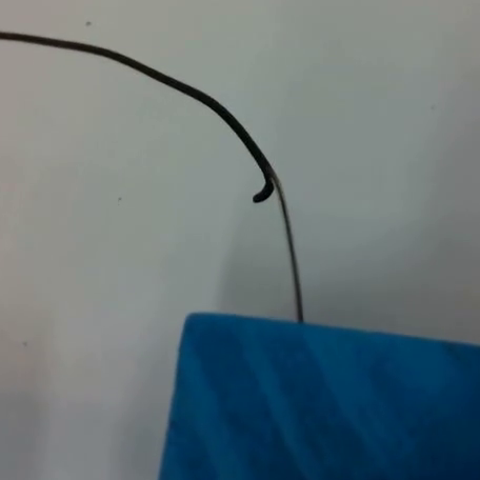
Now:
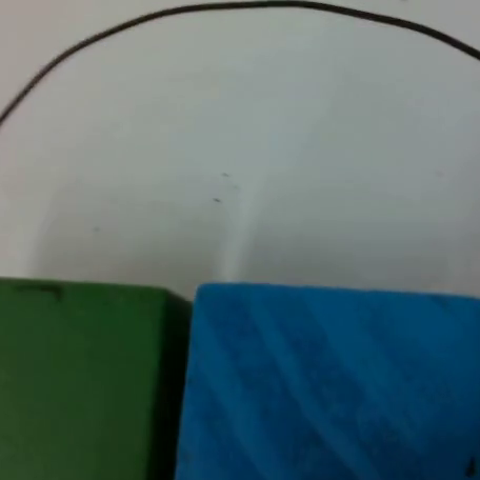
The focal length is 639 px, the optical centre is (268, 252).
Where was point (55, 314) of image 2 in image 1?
out of view
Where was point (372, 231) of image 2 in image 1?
[45, 263]
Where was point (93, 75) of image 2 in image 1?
out of view
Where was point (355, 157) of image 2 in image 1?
[27, 188]
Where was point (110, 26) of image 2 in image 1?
out of view
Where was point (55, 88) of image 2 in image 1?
out of view
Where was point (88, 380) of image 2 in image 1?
out of view
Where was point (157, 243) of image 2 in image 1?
out of view
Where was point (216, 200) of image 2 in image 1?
out of view
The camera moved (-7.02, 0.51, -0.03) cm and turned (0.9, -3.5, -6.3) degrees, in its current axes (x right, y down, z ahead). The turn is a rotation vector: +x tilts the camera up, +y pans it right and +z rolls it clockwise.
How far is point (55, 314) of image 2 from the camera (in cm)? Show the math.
In image 1: out of view, so can't triangulate
Depth: about 11.1 cm
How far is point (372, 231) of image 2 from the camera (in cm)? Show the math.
In image 1: (45, 263)
Lens distortion: small
Without the rotation = (45, 263) rotated by (-0.9, 3.5, 6.3) degrees = (87, 251)
Parallax in x = 87 - 372 = -285 px
Pixels from centre = 87 - 268 = -181 px
Depth = (focal length * move right - pixels from centre * move ahead) / parallax = (639 * (-7.02) - (-181) * (-0.03)) / (-285) = (-4485.78 - 5.43) / (-285) = -4491.21 / (-285) = 15.8 cm
